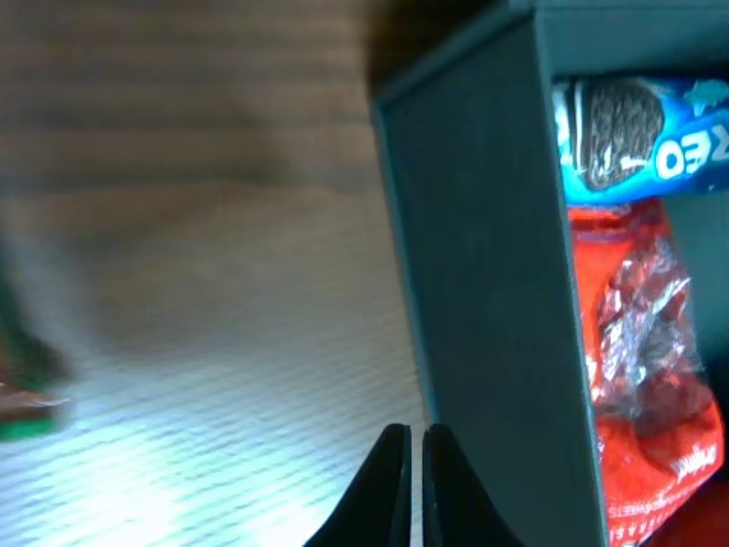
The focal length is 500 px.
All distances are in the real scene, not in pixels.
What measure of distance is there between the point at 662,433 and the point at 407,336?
10.1 centimetres

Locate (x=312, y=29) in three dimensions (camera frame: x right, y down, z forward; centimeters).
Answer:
(-1.6, -7.8, 15.9)

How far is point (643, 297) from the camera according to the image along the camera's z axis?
6.71 inches

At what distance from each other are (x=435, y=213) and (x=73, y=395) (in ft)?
0.381

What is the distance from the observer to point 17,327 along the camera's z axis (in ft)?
0.455

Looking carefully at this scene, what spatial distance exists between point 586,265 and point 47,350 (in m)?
0.163

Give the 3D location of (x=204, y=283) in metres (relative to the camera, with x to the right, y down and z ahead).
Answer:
(-0.048, 0.003, 0.155)

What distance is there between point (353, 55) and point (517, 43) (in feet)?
0.239

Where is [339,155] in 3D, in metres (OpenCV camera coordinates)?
(-0.008, -0.039, 0.165)

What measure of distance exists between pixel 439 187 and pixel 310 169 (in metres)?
0.043

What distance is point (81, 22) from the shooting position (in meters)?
0.139

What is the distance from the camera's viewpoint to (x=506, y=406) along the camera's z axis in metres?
0.143

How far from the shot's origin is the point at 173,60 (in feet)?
0.482

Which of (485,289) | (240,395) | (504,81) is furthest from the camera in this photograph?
(240,395)

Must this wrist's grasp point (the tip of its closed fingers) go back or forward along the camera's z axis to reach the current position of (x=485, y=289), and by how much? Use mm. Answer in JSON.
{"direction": "forward", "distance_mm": 44}

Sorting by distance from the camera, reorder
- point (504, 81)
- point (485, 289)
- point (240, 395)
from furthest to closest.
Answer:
point (240, 395) → point (485, 289) → point (504, 81)

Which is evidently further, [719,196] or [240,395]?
[719,196]

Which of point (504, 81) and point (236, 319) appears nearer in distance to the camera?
point (504, 81)

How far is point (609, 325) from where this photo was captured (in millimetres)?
163

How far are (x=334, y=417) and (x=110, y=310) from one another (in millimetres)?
78

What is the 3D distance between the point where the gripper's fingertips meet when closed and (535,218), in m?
0.061

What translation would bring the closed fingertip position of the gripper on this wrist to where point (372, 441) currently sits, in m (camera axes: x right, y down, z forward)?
(-0.005, 0.027, 0.083)

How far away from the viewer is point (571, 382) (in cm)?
11.7

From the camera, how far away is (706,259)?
228 mm

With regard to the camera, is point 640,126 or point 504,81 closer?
point 504,81

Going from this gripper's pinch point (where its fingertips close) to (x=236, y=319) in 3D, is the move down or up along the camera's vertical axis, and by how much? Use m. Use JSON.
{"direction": "up", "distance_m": 0.019}

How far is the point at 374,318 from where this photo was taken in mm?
175
